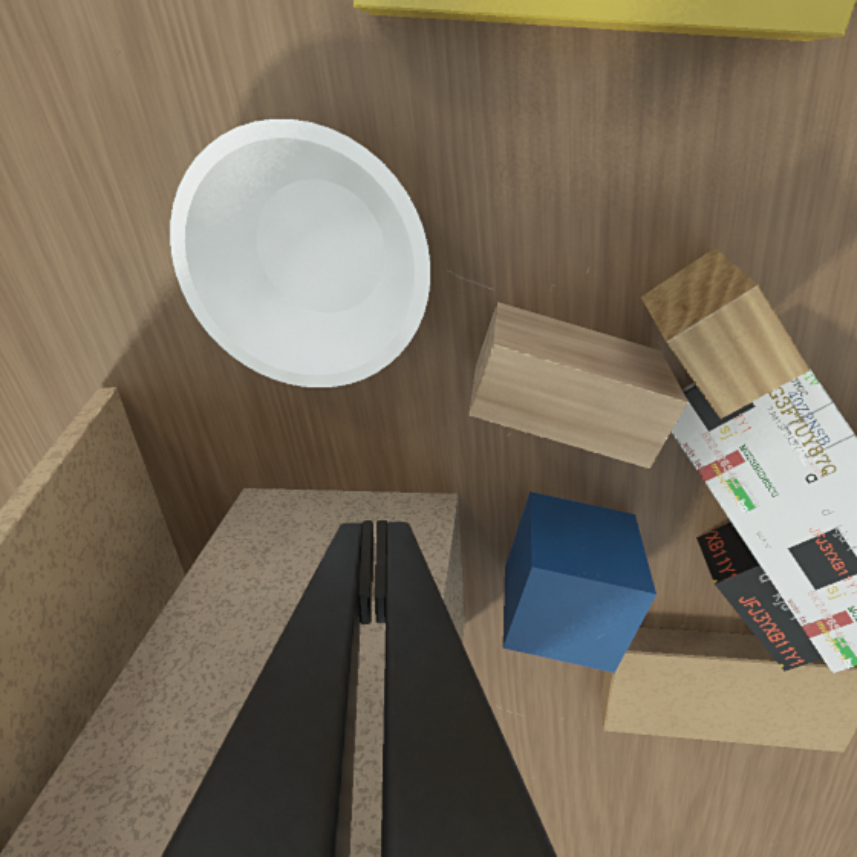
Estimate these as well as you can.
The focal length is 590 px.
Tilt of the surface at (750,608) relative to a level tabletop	0 degrees
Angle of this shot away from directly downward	31 degrees
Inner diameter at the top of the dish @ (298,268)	7 cm
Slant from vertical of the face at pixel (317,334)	38 degrees
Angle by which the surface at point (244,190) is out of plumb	37 degrees
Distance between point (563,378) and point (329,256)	9 cm
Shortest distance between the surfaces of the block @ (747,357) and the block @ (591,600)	7 cm
